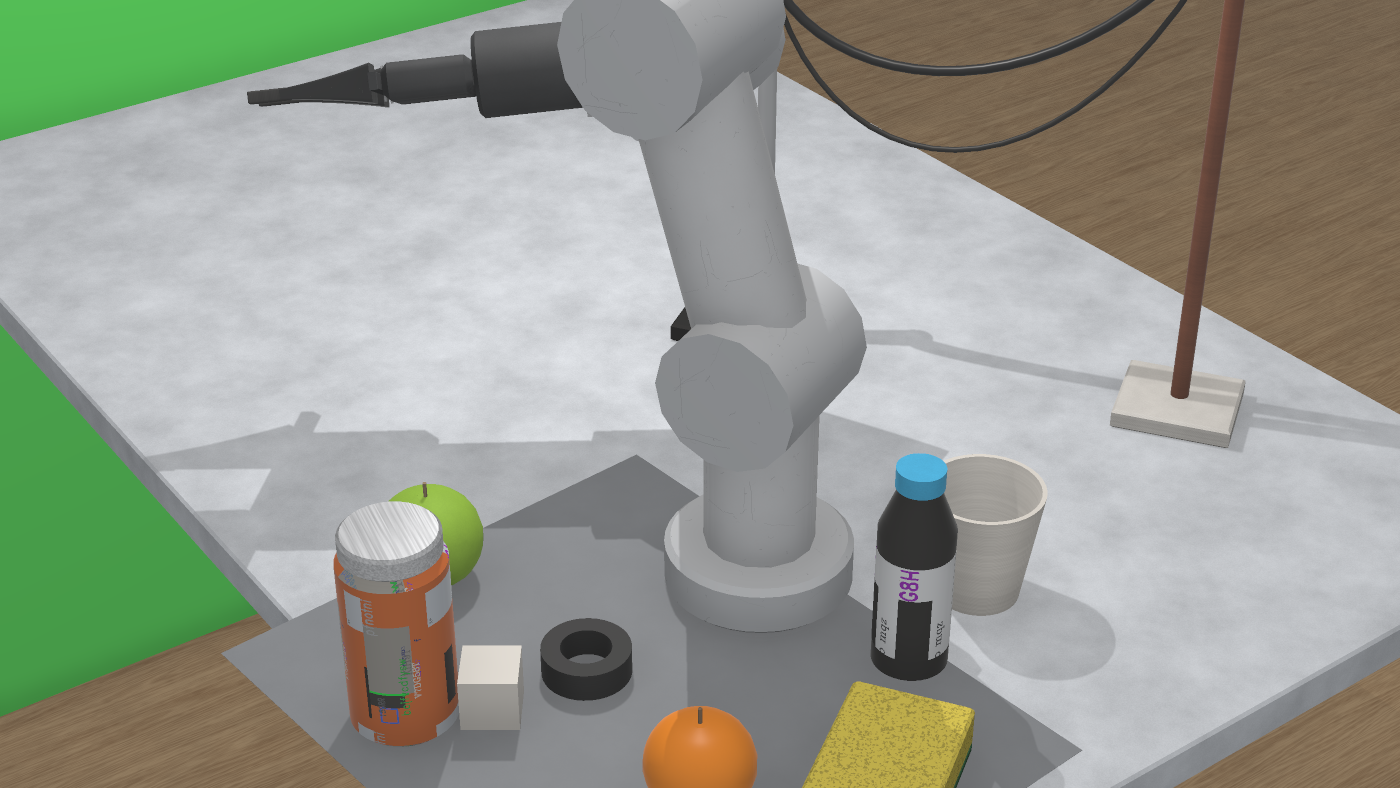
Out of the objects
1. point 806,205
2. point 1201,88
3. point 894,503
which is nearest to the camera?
point 894,503

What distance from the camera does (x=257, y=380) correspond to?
1635mm

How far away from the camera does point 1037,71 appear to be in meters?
3.598

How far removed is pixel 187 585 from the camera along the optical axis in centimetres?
232.2

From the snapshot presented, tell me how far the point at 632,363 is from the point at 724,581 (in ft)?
1.061

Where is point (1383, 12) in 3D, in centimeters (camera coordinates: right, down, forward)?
(118.1, -65.9, 380.7)

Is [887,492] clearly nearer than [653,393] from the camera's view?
Yes

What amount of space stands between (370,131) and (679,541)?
73.0cm

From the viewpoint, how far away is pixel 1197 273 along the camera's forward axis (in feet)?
5.022

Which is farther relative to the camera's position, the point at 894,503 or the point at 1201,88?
the point at 1201,88

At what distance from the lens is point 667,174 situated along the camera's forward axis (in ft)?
4.151

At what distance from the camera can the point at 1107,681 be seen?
4.413 feet

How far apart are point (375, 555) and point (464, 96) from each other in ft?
1.234

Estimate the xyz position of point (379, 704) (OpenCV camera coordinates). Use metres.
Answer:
(-0.185, 0.179, 1.270)

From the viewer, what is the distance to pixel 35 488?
2.157m

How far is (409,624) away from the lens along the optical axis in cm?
124.0

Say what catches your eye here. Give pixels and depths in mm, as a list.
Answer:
- cube (490, 688): 1289 mm
- jar (396, 623): 1238 mm

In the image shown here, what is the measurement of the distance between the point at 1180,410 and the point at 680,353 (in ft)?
1.466
